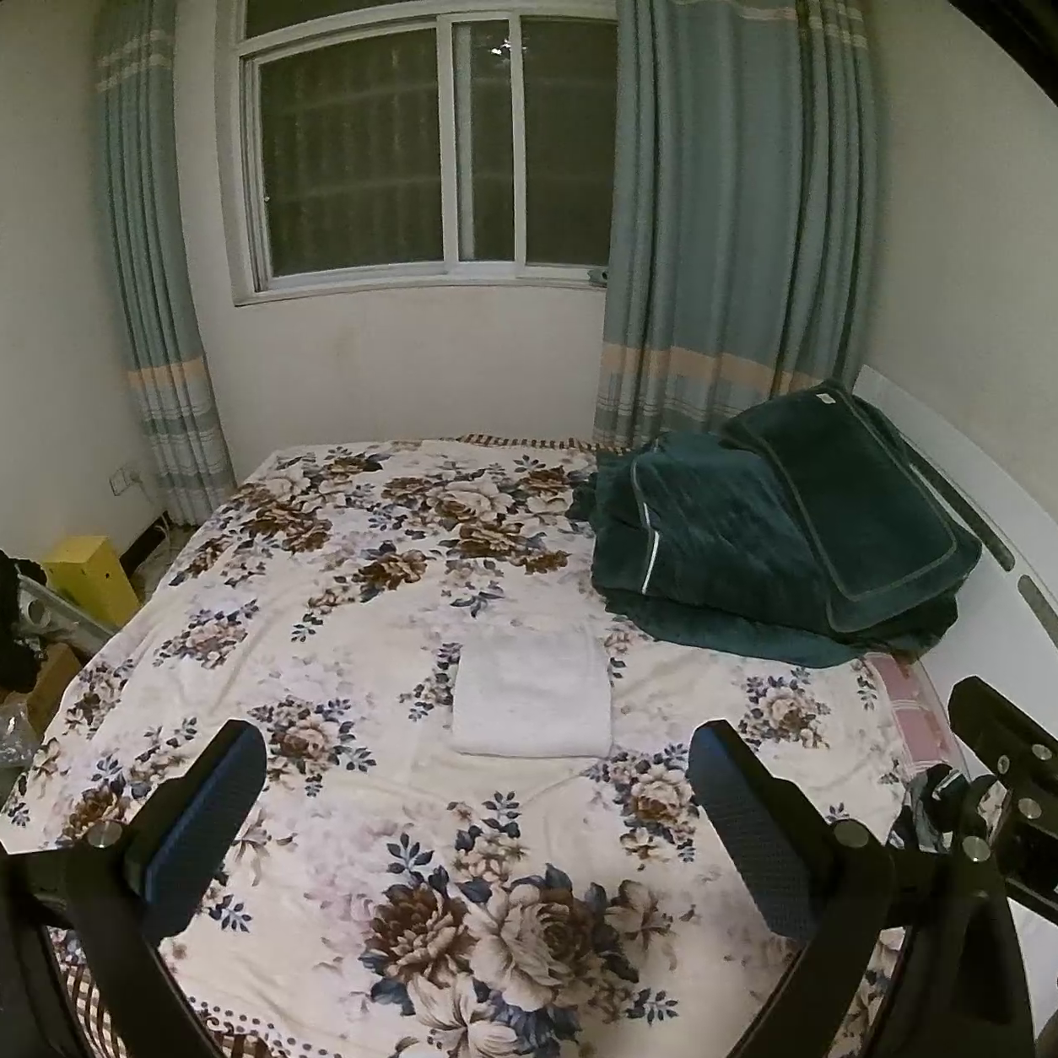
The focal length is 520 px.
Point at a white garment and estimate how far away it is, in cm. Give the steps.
Position in the image: (529, 694)
Edges: (453, 692), (610, 692)
Span in pixels = 610 − 453 = 157 px
Real span ≈ 26.1 cm
Distance from the camera = focal length × real span ÷ span in pixels = 520 × 26.1 ÷ 157 = 86.4 cm
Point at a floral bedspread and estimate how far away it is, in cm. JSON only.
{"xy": [417, 915], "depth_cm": 56.9}
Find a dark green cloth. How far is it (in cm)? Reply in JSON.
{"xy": [791, 535], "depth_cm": 90.4}
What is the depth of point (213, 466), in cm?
195.4
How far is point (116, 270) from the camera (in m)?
1.384
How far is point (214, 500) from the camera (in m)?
2.034
